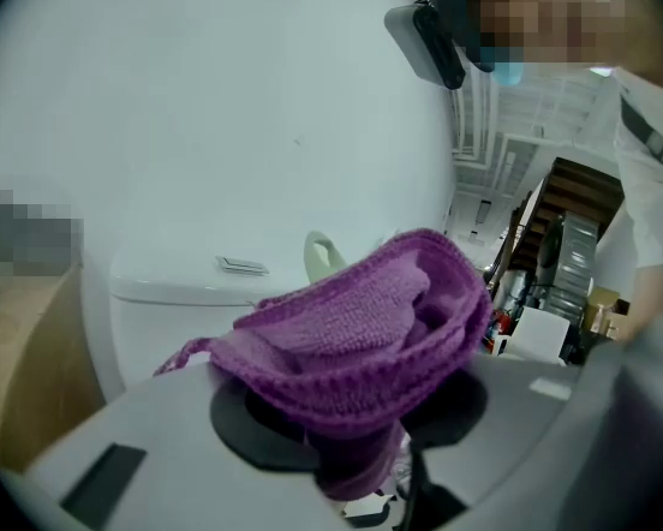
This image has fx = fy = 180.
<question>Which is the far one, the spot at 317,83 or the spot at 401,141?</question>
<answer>the spot at 401,141</answer>
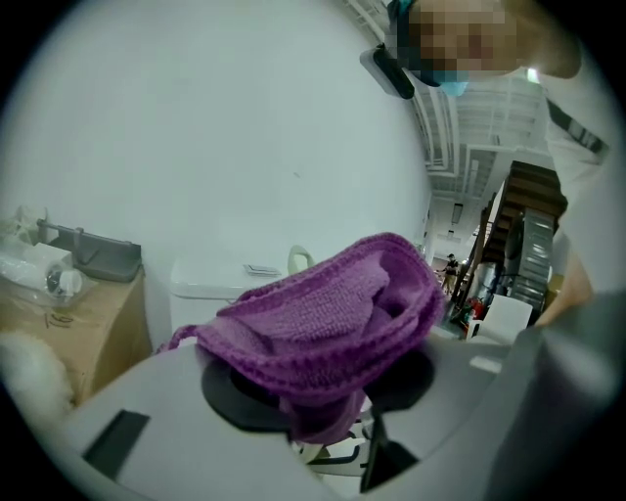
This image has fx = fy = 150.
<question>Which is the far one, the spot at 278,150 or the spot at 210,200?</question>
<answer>the spot at 278,150</answer>
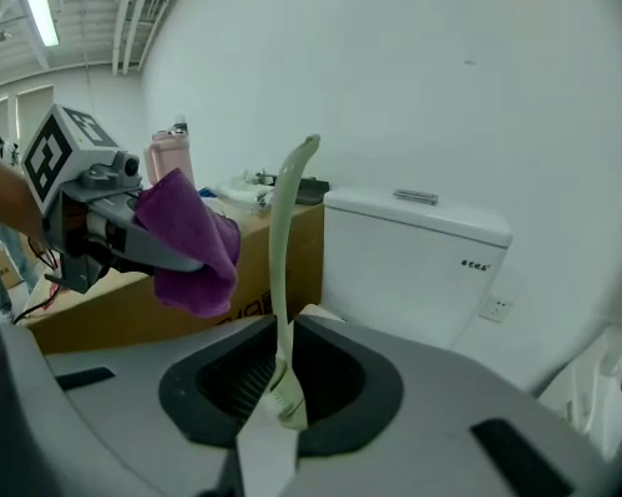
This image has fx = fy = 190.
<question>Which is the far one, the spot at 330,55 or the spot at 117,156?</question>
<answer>the spot at 330,55</answer>
